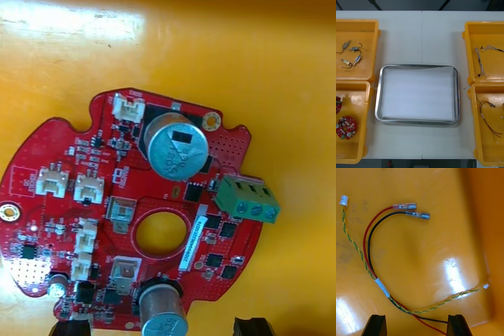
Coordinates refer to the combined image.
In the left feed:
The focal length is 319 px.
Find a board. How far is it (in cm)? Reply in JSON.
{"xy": [108, 172], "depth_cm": 10.0}
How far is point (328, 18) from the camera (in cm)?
9.5
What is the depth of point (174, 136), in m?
0.081
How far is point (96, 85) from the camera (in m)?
0.101
